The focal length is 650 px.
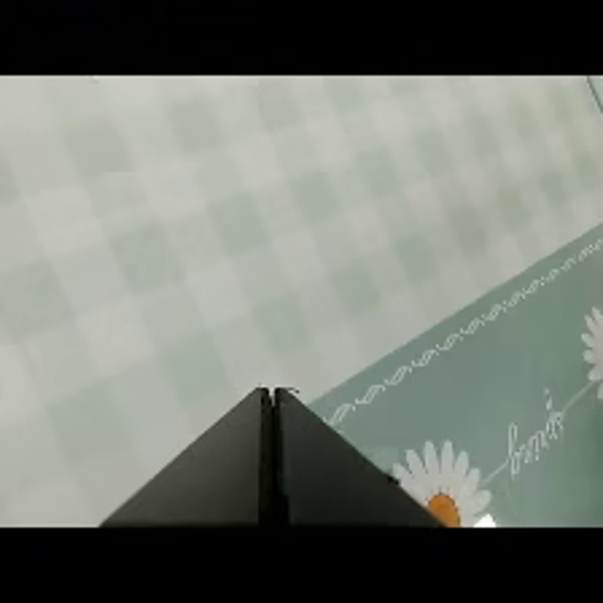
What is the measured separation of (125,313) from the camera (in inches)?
15.93

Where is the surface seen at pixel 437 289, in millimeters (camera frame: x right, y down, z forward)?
(135, -20, 558)

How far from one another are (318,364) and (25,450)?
0.209 metres

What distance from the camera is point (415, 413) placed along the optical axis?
514 mm

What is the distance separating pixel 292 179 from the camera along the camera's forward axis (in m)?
0.497

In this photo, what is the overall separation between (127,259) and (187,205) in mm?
60

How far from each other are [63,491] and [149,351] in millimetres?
97

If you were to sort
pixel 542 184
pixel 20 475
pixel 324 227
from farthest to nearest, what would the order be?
pixel 542 184 > pixel 324 227 > pixel 20 475

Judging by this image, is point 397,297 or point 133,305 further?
point 397,297

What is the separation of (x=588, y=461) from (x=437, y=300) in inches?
8.99

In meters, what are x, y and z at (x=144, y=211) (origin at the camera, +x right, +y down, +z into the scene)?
(-0.090, -0.066, 0.425)

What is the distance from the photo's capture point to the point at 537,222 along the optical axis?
655mm

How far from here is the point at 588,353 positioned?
654 millimetres

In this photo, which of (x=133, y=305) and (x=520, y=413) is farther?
(x=520, y=413)

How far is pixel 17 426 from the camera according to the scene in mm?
358

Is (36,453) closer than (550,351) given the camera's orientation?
Yes

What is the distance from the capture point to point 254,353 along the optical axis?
0.448 m

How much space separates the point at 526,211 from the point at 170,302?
1.320ft

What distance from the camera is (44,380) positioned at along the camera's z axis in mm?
371

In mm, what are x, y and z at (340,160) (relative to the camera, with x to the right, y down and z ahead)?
(48, -124, 528)

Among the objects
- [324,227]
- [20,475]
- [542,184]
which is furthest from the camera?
[542,184]

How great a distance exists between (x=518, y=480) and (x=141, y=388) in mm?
346

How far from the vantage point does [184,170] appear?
1.469 feet
